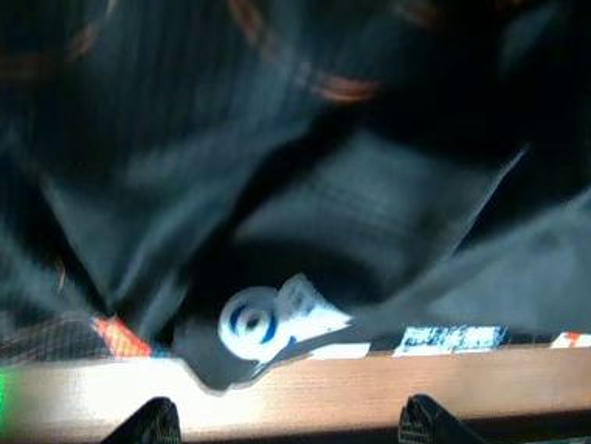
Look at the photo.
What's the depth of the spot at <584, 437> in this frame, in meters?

0.367 m

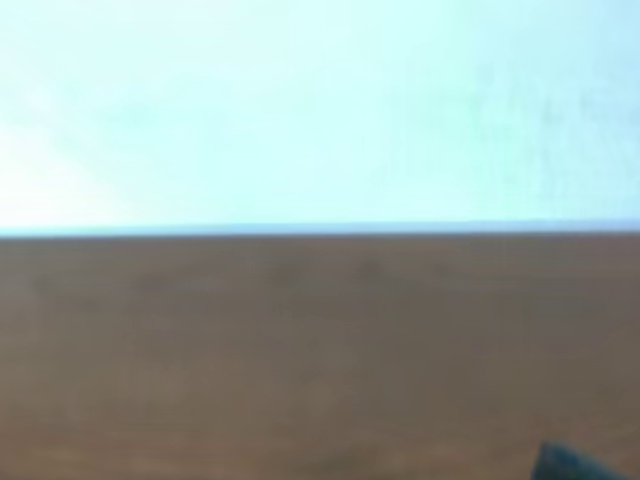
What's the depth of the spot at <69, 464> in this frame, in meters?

0.381 m

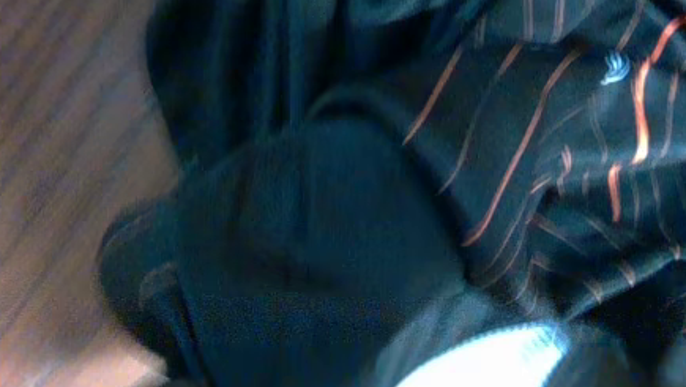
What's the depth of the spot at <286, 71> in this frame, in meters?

0.125 m

